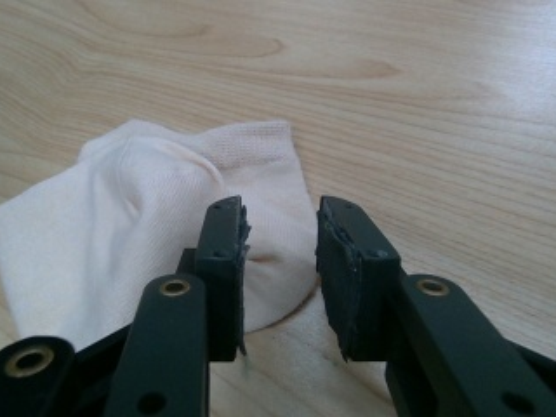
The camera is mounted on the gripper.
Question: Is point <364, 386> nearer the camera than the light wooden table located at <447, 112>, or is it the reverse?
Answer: point <364, 386>

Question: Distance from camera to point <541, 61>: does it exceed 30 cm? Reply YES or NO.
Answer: NO

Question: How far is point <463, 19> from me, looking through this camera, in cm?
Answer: 16.2

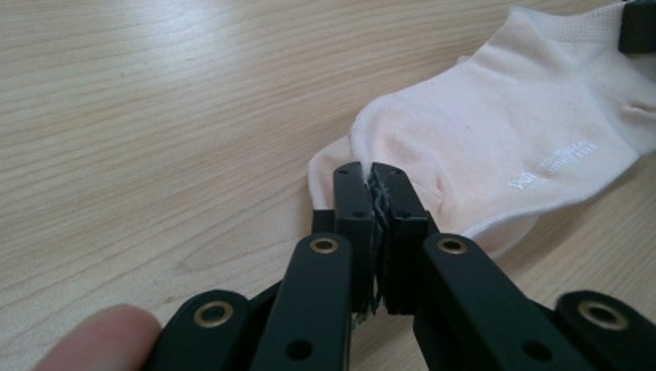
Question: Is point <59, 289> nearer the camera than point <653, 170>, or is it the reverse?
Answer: point <59, 289>

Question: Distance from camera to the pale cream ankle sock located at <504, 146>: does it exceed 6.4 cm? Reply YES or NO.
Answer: YES

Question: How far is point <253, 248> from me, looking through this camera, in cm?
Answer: 12.5

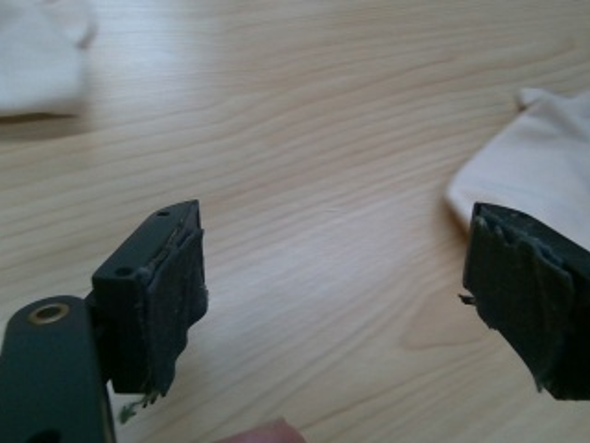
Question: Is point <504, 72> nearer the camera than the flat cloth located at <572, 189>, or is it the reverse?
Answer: flat cloth located at <572, 189>

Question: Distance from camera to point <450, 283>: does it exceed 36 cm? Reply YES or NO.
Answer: NO

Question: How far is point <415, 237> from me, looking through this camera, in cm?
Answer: 16.7

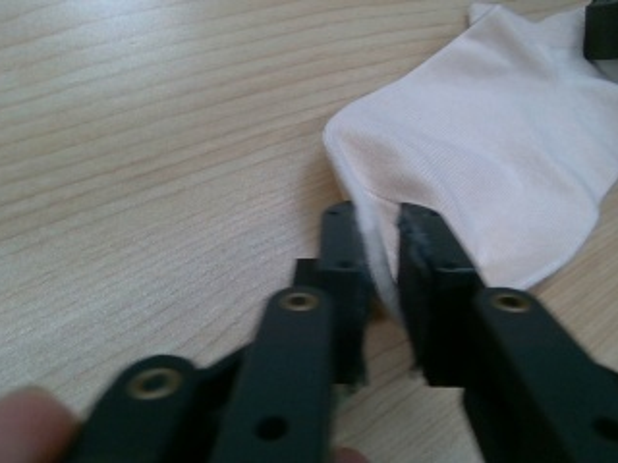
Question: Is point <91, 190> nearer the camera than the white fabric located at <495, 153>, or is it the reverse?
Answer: point <91, 190>

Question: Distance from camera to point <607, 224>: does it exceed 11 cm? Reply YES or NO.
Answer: YES

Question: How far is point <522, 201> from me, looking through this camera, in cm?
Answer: 13.9

